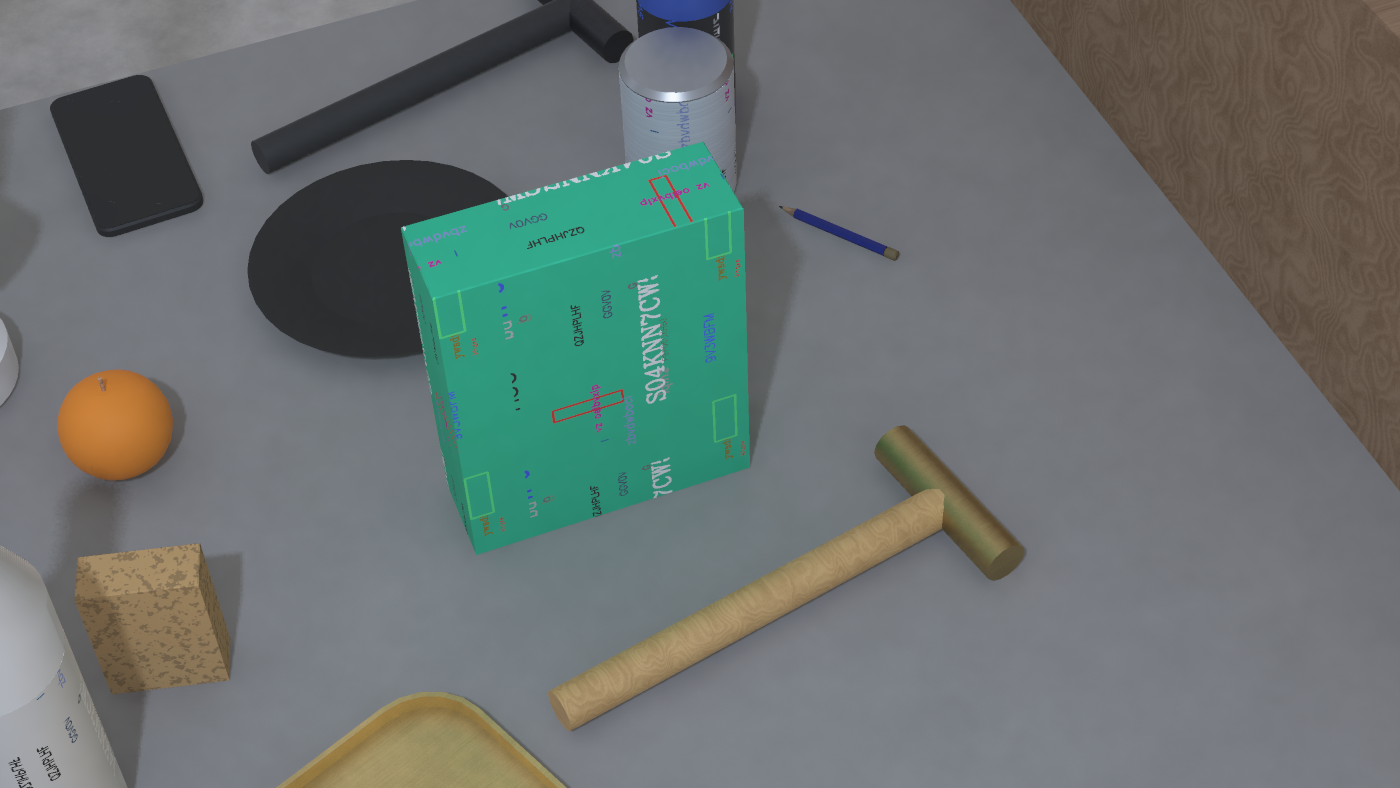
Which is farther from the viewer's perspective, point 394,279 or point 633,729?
point 394,279

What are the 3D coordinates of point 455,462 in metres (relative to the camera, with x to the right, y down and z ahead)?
(-0.139, 0.039, 1.278)

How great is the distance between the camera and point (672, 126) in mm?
1438

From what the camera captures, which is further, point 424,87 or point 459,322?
point 424,87

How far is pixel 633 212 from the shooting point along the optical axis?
1.20 meters

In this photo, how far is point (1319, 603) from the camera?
1275 millimetres

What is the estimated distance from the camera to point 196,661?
1.25 m

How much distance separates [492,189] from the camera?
59.35 inches

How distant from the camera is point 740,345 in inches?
50.15

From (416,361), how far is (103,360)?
0.20m

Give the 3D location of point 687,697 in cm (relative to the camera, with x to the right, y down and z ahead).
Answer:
(-0.7, 16.8, 124.6)

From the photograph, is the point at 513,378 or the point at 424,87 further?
the point at 424,87

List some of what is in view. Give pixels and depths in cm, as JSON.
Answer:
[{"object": "pencil", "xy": [843, 233], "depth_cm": 148.2}, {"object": "hammer", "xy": [804, 579], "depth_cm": 126.9}]

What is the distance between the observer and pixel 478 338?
1.19 meters

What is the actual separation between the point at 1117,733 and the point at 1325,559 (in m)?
0.18

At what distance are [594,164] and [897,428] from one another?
0.33m

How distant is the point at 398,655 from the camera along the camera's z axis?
4.171 feet

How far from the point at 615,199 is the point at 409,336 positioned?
0.27 meters
